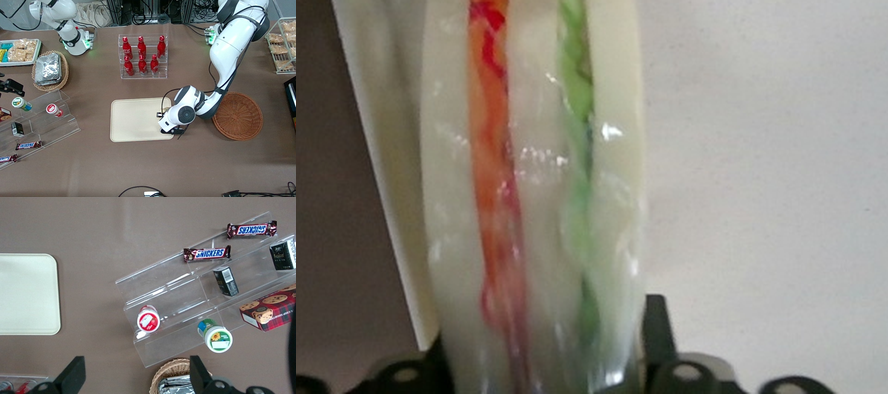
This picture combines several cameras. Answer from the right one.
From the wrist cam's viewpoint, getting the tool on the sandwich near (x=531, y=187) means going up.
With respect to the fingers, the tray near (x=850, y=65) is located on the right.
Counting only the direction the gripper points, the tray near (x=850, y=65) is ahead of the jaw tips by 0.036 meters.
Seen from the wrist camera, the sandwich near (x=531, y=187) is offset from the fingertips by 0.003 meters to the left.
